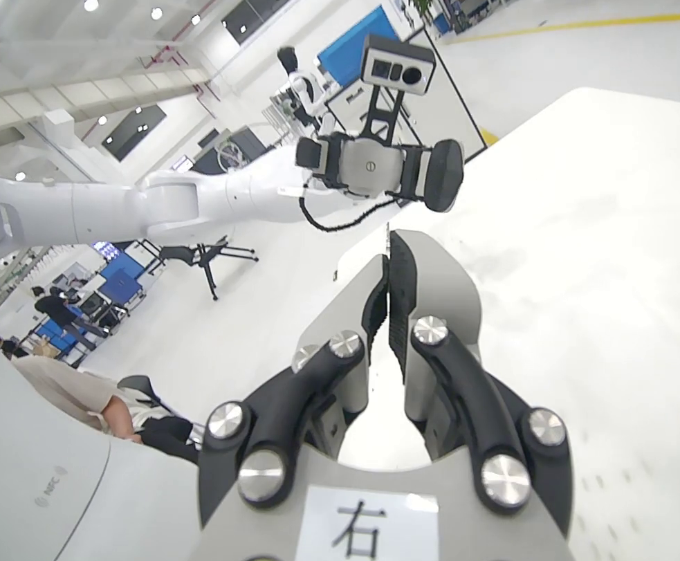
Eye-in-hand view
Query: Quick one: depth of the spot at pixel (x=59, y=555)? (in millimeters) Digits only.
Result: 310
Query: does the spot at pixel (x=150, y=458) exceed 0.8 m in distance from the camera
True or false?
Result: False.
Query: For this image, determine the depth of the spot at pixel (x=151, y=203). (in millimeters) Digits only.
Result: 458
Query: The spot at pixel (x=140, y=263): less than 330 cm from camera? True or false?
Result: False.
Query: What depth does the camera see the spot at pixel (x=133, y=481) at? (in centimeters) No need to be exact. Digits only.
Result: 39
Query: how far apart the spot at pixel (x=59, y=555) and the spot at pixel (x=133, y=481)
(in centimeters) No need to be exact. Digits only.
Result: 9
